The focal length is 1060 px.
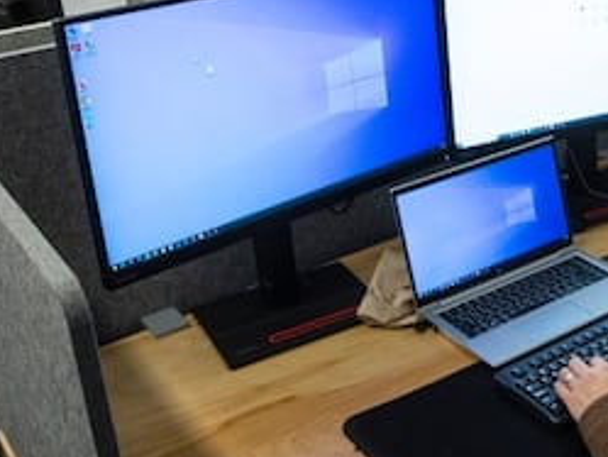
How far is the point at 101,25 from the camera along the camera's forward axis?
1.14 m

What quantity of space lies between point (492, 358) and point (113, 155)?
479 mm

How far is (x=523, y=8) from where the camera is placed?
1402 mm

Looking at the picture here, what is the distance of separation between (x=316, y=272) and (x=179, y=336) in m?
0.21

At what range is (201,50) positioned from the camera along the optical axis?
3.93ft

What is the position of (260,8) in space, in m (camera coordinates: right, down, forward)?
(-0.05, -0.25, 1.22)

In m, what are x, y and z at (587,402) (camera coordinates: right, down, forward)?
(0.29, 0.18, 1.08)

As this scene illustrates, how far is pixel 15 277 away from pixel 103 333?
60 cm

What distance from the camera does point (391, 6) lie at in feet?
4.32

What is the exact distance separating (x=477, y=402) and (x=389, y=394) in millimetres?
105

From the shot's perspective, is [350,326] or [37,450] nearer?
[37,450]

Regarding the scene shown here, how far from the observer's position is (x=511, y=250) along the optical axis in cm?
140

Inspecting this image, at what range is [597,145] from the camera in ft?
5.47

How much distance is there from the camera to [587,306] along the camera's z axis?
1.31 meters

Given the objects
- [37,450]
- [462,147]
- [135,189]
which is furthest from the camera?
[462,147]

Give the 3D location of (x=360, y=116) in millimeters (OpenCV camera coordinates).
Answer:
(71, -142, 1343)

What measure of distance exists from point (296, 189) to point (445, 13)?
0.30 m

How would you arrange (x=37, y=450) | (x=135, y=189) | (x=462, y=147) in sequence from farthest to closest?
(x=462, y=147) → (x=135, y=189) → (x=37, y=450)

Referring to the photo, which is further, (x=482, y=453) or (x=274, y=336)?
(x=274, y=336)

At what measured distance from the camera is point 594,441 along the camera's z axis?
1.04 metres

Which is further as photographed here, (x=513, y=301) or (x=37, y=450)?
(x=513, y=301)

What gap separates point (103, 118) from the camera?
3.84ft

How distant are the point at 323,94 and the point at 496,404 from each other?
424mm
